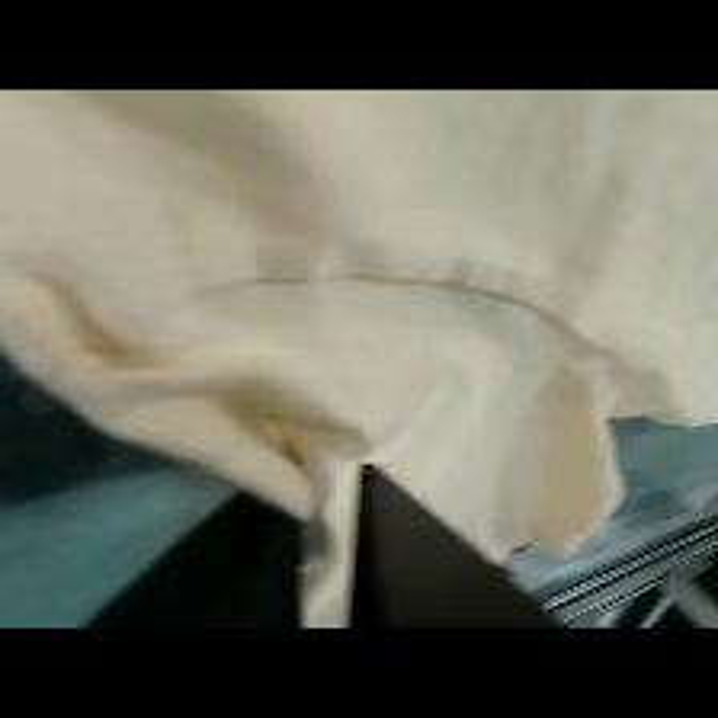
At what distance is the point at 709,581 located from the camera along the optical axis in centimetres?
56.1

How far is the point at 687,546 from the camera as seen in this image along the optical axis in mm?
515

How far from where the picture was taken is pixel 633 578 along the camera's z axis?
1.592ft
